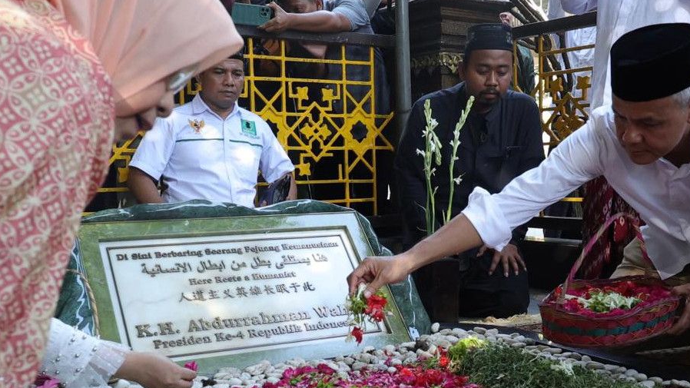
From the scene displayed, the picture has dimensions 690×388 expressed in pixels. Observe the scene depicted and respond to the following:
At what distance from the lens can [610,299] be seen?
3153mm

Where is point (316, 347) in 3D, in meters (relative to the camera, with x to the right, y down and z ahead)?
(-0.13, 0.68, 3.62)

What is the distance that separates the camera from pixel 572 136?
11.5 feet

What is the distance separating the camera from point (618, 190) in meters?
3.63

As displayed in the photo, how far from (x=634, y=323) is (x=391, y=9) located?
3745 millimetres

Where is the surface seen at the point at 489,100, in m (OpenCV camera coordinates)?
(0.93, -0.60, 5.21)

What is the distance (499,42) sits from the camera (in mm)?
5195

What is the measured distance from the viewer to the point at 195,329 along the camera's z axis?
11.3 ft

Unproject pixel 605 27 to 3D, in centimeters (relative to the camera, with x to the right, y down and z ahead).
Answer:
(156, -100, 485)

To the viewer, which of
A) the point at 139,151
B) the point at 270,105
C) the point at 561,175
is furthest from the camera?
the point at 270,105

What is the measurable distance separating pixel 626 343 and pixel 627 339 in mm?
17

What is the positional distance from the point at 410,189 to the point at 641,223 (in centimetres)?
150

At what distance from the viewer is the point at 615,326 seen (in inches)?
117

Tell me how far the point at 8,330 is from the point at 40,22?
16.9 inches

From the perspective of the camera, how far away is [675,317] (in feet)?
10.3

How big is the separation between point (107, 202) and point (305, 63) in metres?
1.70

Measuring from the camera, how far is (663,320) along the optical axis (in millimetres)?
3063

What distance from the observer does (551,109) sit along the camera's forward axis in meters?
6.17

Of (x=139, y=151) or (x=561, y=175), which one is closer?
(x=561, y=175)

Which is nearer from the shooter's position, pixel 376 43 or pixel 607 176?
pixel 607 176

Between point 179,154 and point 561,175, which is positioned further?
point 179,154

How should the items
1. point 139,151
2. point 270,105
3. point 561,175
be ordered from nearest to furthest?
point 561,175 → point 139,151 → point 270,105

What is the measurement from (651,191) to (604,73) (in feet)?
5.03
